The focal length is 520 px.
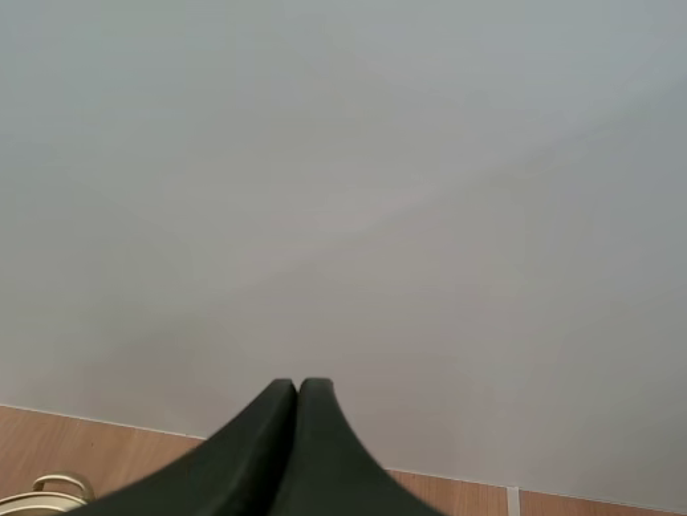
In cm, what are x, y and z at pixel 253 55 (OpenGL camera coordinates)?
(-5.0, 11.4, -29.1)

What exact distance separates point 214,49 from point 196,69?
17 millimetres

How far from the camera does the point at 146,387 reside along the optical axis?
20.35 inches

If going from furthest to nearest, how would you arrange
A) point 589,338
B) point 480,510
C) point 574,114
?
point 480,510 > point 589,338 > point 574,114

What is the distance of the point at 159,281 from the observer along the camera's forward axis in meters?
0.414

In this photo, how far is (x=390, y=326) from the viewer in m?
0.403

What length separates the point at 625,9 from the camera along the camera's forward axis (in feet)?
0.819

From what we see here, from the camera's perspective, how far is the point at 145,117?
326mm

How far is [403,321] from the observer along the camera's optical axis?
39.7 centimetres

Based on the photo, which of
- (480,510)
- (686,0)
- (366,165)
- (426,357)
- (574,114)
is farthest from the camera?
(480,510)

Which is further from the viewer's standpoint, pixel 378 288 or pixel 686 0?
pixel 378 288

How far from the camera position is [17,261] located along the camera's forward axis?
42.7cm

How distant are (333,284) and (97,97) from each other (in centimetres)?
19.8

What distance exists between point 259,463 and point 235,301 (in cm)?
34.5

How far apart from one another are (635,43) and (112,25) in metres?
0.284

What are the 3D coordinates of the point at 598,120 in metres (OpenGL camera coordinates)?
(0.143, 0.077, -0.283)

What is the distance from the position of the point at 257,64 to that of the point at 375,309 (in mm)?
194

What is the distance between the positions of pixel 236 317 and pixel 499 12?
293 mm

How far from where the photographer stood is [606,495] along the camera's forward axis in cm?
50.5

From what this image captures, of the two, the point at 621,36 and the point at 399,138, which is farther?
the point at 399,138

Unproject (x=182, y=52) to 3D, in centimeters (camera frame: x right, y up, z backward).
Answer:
(-9.2, 11.8, -29.6)

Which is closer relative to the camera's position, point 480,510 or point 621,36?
point 621,36

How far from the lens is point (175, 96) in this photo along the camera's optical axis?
1.029 feet
